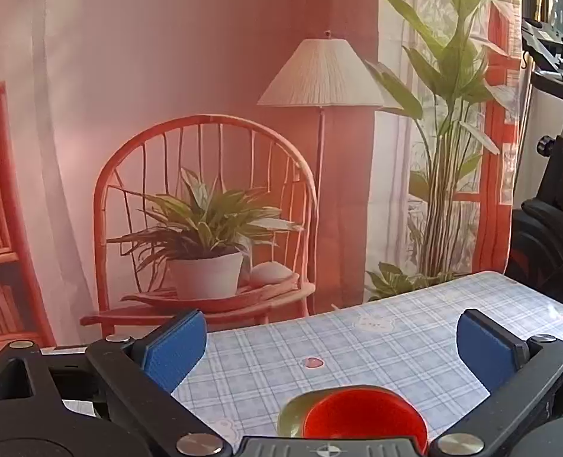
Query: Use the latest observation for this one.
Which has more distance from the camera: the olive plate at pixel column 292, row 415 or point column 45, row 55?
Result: point column 45, row 55
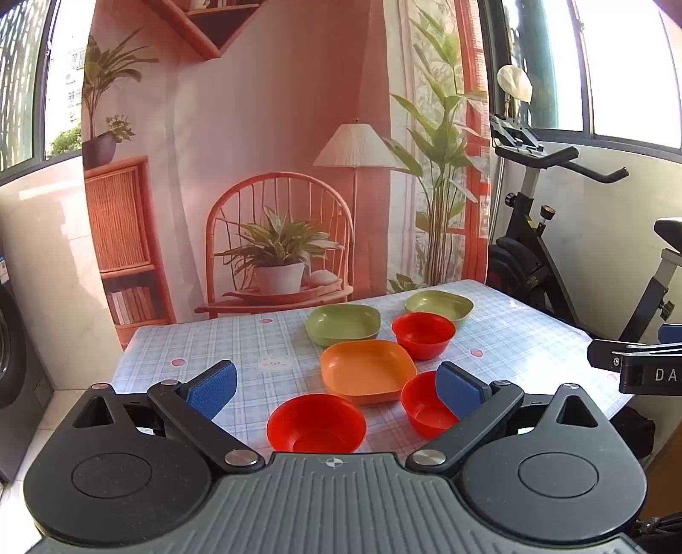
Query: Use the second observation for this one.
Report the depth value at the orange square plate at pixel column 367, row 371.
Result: about 51.7 centimetres
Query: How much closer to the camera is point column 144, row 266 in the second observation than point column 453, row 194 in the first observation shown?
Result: 16.5 centimetres
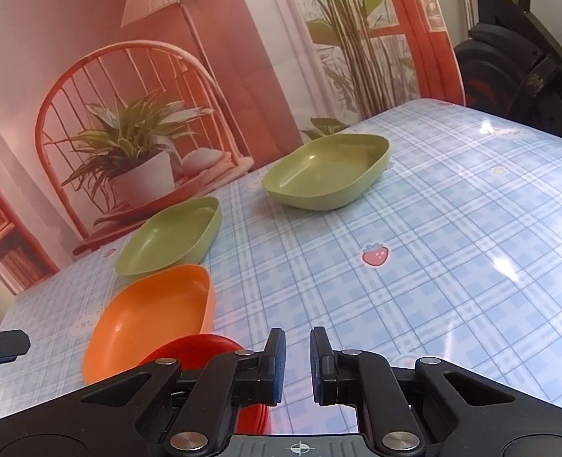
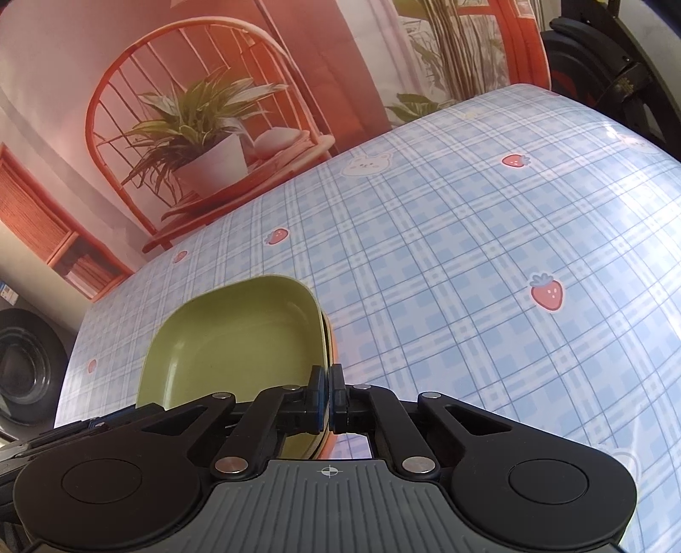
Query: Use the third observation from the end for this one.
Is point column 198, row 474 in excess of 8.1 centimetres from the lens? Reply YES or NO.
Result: NO
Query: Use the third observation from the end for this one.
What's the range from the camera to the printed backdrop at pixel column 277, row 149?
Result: about 75.0 centimetres
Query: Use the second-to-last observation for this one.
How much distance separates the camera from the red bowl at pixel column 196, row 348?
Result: about 21.5 centimetres
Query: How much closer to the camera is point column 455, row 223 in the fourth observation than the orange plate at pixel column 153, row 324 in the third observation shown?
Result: 10.2 centimetres
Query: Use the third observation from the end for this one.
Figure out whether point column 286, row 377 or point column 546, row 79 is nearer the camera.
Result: point column 286, row 377
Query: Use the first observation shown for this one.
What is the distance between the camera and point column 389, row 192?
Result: about 87.3 centimetres
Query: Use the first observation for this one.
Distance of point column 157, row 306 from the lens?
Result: about 80.4 centimetres
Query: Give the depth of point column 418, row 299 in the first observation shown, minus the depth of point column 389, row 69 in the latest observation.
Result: 30.3 centimetres
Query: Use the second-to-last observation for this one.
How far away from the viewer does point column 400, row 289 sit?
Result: about 27.5 centimetres
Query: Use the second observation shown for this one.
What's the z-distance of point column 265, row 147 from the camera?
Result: about 73.9 centimetres
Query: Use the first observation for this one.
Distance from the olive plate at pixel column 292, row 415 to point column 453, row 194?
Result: about 65.4 centimetres
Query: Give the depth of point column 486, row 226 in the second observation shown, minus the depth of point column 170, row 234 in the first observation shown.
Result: 24.4 centimetres
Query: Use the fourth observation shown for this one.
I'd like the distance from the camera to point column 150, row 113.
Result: about 42.0 centimetres
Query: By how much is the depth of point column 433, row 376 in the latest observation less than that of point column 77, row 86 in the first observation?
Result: 44.0 centimetres
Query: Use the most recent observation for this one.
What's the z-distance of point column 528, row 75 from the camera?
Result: about 42.9 centimetres
